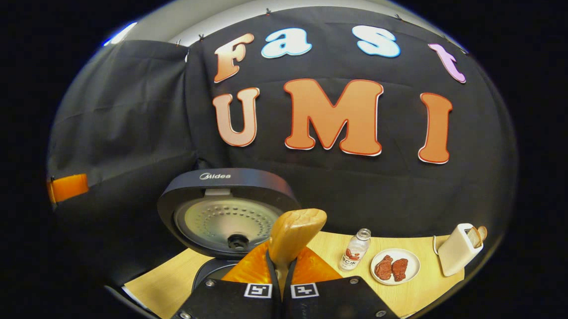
Q: distance the wooden spoon at (296, 231) and the small bottle at (355, 248)
In centimeters, please.
A: 37.3
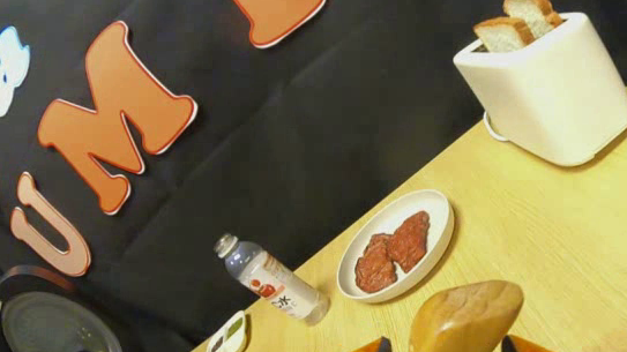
Q: distance the small dish at (228, 342) and the wooden spoon at (457, 334)
In centimeters, please.
A: 70.9
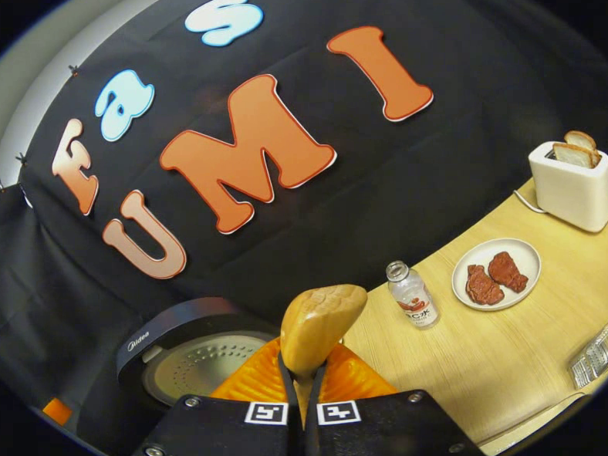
Q: distance the cooker lid at (189, 358) and the small bottle at (413, 295)
In centimeters, please.
A: 36.0
